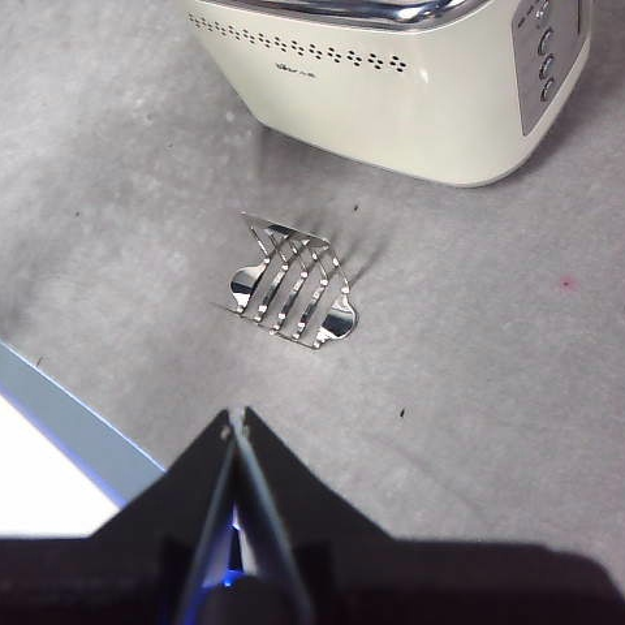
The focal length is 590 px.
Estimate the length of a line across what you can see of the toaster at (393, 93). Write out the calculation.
Actual span ≈ 23.3 cm
Edges: (237, 93), (569, 93)
Span in pixels = 569 − 237 = 332 px
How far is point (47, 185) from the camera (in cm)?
65.0
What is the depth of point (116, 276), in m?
0.558
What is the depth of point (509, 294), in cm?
38.9
